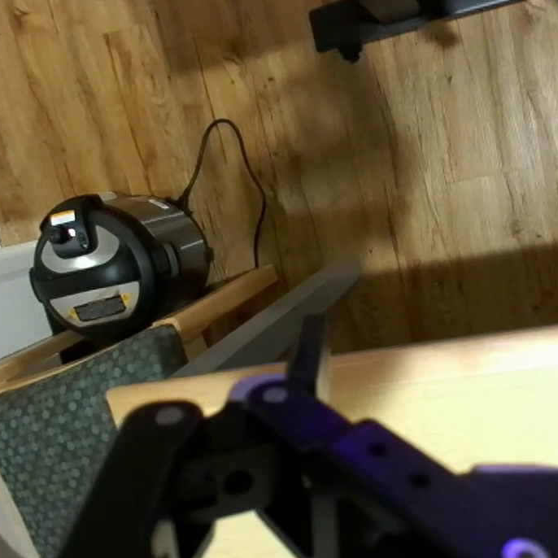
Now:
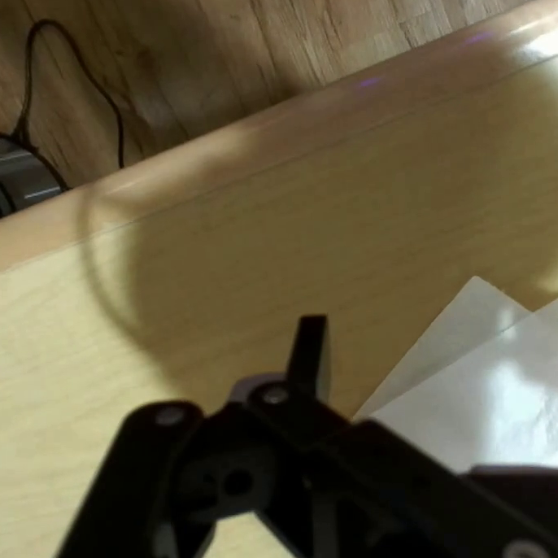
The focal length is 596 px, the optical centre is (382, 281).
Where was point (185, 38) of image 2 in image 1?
[330, 152]
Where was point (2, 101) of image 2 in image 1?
[173, 172]
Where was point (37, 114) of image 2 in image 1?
[198, 186]
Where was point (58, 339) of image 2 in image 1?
hidden
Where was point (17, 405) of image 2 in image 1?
hidden
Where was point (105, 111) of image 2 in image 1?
[253, 194]
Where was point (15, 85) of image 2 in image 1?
[187, 162]
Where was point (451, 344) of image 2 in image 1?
hidden
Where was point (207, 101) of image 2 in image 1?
[336, 202]
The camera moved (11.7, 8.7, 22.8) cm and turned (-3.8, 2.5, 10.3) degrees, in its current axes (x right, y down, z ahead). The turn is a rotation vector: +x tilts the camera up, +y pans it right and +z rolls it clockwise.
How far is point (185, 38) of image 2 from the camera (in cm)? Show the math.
Same point in image 1: (330, 152)
Lens distortion: small
With the camera's turn undone = (330, 152) rotated by (3.8, -2.5, -10.3) degrees = (276, 123)
Parallax in x = 276 − 185 = 91 px
Pixels from centre = 276 − 382 = -106 px
Depth = (focal length × move right − pixels from centre × move ahead) ÷ parallax = (596 × 11.7 − (-106) × 22.8) ÷ 91 = (6973.2 − (-2416.8)) ÷ 91 = 9390 ÷ 91 = 103.2 cm
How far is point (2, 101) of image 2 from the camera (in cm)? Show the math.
Same point in image 1: (173, 172)
Lens distortion: small
With the camera's turn undone = (173, 172) rotated by (3.8, -2.5, -10.3) degrees = (120, 172)
Parallax in x = 120 − 2 = 118 px
Pixels from centre = 120 − 382 = -262 px
Depth = (focal length × move right − pixels from centre × move ahead) ÷ parallax = (596 × 11.7 − (-262) × 22.8) ÷ 118 = (6973.2 − (-5973.6)) ÷ 118 = 12946.8 ÷ 118 = 109.7 cm
